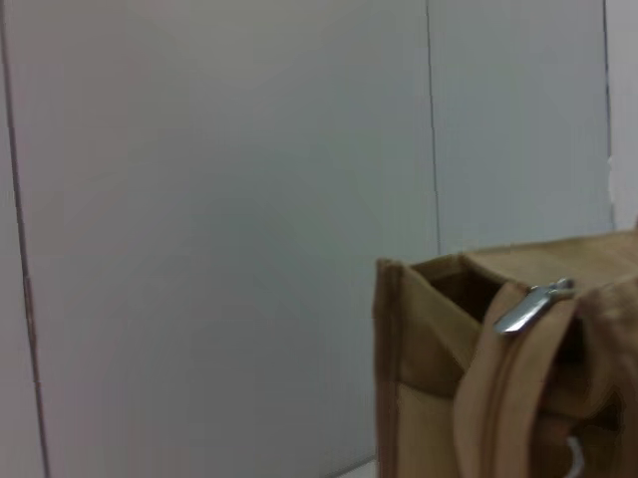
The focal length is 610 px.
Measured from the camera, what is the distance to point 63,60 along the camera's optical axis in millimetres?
412

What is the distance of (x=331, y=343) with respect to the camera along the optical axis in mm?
588

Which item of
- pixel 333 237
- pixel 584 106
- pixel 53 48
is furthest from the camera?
pixel 584 106

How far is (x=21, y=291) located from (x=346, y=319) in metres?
0.30

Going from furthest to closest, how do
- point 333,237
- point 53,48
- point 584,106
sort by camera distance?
point 584,106 > point 333,237 > point 53,48

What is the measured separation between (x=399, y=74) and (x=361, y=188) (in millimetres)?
119

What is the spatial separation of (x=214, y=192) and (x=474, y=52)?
1.189ft

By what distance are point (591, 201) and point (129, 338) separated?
2.266 feet

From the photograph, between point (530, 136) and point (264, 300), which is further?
point (530, 136)

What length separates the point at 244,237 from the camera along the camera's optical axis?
51.5cm

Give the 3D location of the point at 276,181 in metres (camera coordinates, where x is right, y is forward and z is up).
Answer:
(-0.031, 0.525, 0.052)

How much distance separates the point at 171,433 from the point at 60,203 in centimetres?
20.3

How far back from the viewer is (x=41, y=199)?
1.353ft

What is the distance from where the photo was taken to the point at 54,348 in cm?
42.8

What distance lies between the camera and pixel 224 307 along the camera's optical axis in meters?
0.51

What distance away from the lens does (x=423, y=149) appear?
0.63 m

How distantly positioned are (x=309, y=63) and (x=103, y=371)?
302mm

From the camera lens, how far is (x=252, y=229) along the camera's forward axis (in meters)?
0.52

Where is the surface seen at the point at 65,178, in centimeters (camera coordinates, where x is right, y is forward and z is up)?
(-16.9, 42.0, 4.3)

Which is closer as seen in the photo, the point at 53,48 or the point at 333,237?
the point at 53,48

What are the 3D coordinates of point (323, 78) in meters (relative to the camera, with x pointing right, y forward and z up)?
(0.010, 0.536, 0.144)

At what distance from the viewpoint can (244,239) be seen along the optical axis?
51.5 cm

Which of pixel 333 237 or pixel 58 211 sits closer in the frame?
pixel 58 211
